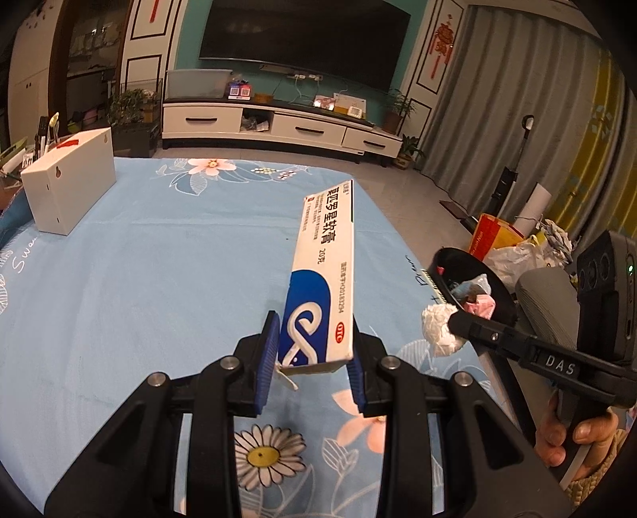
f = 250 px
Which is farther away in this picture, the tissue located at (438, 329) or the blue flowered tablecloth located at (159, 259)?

blue flowered tablecloth

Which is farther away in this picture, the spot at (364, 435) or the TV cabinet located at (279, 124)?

TV cabinet located at (279, 124)

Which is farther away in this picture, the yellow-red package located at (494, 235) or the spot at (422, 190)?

spot at (422, 190)

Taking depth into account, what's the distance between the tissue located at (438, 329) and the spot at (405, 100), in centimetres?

251.8

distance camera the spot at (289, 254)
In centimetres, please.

33.1

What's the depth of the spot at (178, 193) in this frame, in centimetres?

38.1

